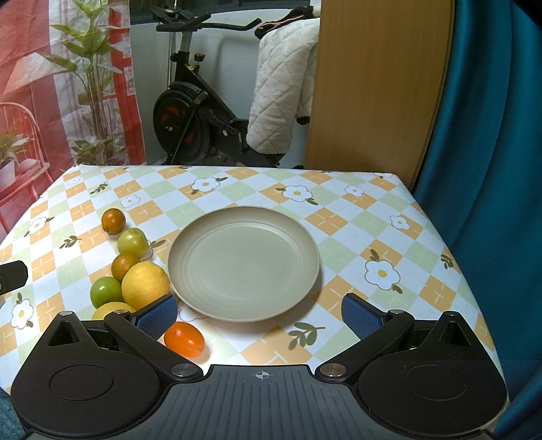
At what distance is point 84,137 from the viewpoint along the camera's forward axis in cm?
82.2

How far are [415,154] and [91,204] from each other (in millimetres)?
745

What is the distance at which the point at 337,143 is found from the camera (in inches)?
24.01

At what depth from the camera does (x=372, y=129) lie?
53.8cm

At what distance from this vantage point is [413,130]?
1.575 feet

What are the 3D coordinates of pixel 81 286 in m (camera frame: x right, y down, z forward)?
(-0.258, 0.072, 0.294)

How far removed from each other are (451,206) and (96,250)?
0.723 m

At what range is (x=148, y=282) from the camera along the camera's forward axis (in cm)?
24.9

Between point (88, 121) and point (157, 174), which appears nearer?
point (157, 174)

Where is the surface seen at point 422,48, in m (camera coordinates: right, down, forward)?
(0.349, -0.406, 0.344)

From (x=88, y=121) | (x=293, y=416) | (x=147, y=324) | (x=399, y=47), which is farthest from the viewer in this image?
(x=88, y=121)

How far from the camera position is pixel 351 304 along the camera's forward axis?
124 millimetres

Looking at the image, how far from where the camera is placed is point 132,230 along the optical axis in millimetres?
320

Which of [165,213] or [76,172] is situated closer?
[165,213]

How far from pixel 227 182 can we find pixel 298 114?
0.462 meters

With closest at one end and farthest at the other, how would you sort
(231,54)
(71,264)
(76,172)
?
(71,264) < (76,172) < (231,54)

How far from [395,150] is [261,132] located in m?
0.453

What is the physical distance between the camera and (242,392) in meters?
0.049

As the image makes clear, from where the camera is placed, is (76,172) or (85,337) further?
(76,172)

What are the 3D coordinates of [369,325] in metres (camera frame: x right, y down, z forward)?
(0.049, 0.040, 0.102)

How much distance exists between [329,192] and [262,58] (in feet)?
1.988

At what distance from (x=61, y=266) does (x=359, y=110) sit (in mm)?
698

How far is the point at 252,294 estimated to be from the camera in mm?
299
